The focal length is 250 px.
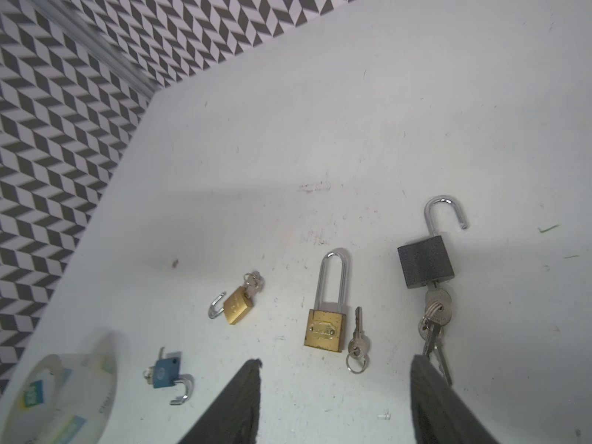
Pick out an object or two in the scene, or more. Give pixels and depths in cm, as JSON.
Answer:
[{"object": "bright polished steel shackle", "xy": [334, 252], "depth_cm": 21.1}, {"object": "tape roll", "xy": [100, 400], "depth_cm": 29.4}, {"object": "long-shackled padlock", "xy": [325, 330], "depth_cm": 18.0}, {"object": "table", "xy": [369, 115], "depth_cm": 25.7}, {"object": "black padlock", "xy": [424, 265], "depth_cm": 16.0}]

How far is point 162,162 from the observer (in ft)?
1.577

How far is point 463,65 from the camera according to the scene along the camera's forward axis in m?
0.219

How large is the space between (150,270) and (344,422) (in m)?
0.309

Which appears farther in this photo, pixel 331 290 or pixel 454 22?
pixel 454 22

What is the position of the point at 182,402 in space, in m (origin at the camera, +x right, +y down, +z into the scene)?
(-0.106, 0.160, 0.239)

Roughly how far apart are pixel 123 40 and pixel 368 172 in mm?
638

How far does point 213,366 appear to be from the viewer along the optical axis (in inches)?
9.35

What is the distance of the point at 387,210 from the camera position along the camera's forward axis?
7.95 inches

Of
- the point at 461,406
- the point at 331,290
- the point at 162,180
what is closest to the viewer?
the point at 461,406

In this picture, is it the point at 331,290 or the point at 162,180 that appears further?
the point at 162,180

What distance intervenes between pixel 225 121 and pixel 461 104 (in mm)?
334

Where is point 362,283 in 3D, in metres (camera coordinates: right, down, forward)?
(0.054, 0.046, 0.189)

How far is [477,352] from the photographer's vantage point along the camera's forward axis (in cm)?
13.3

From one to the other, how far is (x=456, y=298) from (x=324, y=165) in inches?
6.63

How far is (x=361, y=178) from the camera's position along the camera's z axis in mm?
230

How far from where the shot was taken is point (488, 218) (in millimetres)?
157

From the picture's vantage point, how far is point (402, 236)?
186 mm
